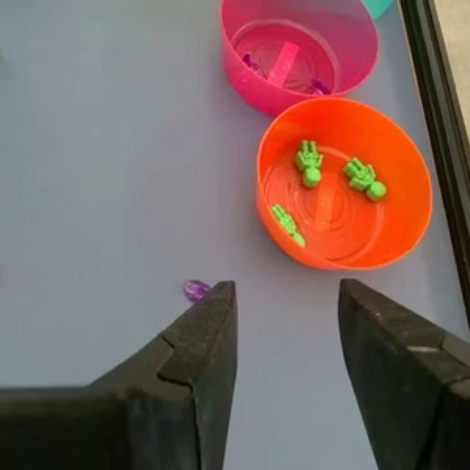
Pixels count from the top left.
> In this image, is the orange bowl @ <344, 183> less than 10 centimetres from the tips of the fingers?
no
